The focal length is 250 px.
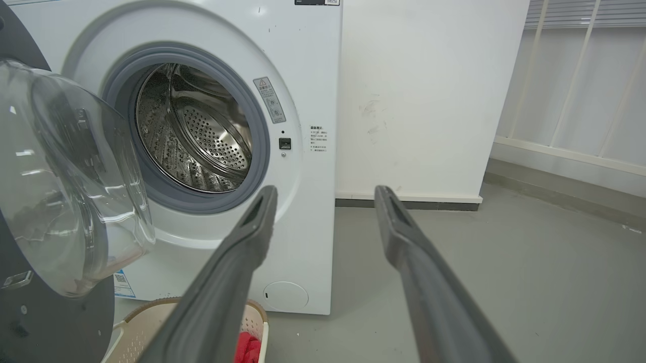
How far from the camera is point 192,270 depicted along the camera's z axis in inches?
23.69

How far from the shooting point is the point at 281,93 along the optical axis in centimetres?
43.4

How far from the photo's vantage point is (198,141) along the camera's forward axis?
851 millimetres

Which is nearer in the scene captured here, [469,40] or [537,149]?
[469,40]

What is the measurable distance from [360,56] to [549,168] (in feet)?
4.140

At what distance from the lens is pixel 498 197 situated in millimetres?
1268

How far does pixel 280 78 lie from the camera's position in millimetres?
418

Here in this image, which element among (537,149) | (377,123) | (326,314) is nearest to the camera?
(326,314)

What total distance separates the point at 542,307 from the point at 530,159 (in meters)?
1.016

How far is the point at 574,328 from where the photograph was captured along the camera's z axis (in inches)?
24.34

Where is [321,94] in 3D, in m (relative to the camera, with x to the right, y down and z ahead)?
(0.002, -0.141, 0.413)

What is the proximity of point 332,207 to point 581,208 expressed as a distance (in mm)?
1401

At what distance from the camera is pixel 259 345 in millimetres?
529

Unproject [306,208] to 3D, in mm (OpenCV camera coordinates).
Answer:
(-28, 59, 508)

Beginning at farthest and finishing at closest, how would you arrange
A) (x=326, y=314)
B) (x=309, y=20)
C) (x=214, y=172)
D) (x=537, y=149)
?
1. (x=537, y=149)
2. (x=214, y=172)
3. (x=326, y=314)
4. (x=309, y=20)

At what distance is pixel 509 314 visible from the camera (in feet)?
2.192

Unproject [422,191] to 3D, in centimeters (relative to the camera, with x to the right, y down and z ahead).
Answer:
(46.0, 5.4, 112.2)

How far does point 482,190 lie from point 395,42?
36.82 inches

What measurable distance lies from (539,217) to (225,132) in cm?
137.9

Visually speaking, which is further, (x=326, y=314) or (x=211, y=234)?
(x=326, y=314)

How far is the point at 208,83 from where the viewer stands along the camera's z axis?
791mm

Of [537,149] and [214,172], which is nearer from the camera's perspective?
[214,172]

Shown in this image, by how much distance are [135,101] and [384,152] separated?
0.858 meters
